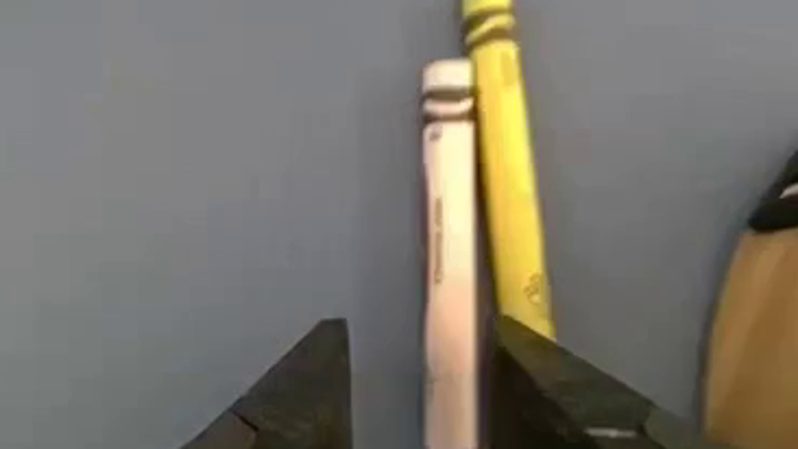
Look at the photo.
> fingertips to the yellow crayon near (511, 158) under 9 centimetres? Reply YES or NO.
YES.
> Measure how far the white crayon near (450, 264) is from the gripper's fingertips. Answer in cm.
About 1.8 centimetres.
